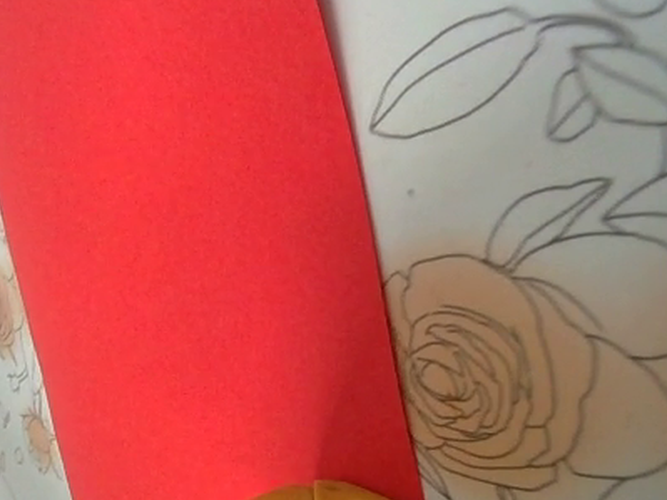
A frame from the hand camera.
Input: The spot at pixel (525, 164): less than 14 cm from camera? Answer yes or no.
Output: yes
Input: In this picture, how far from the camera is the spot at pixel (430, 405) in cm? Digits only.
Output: 7.5
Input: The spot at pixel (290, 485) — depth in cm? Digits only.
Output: 8.7
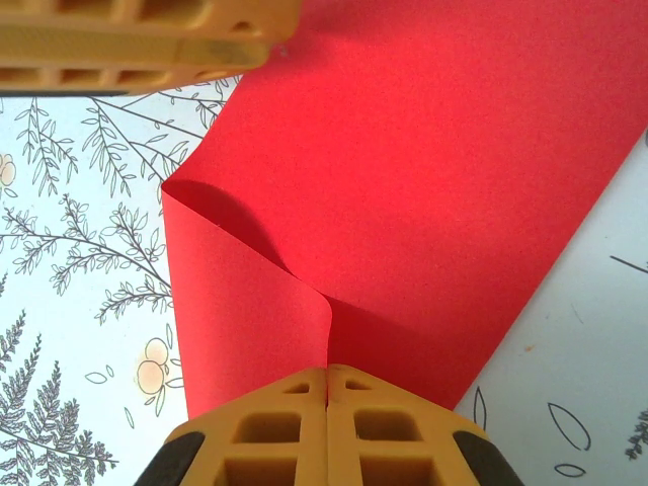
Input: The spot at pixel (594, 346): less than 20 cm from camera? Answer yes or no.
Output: yes
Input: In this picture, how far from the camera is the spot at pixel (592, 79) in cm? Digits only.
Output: 8.2
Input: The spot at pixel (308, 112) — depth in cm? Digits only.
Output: 10.6
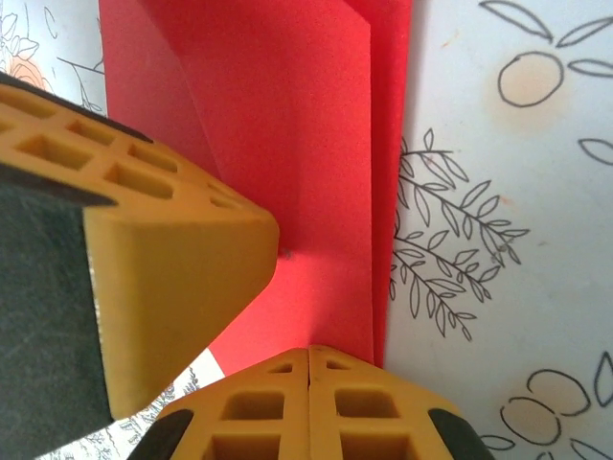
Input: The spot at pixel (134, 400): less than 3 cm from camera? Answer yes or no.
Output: no
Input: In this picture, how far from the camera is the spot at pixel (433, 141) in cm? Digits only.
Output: 6.7
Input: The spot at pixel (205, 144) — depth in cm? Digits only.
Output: 9.7
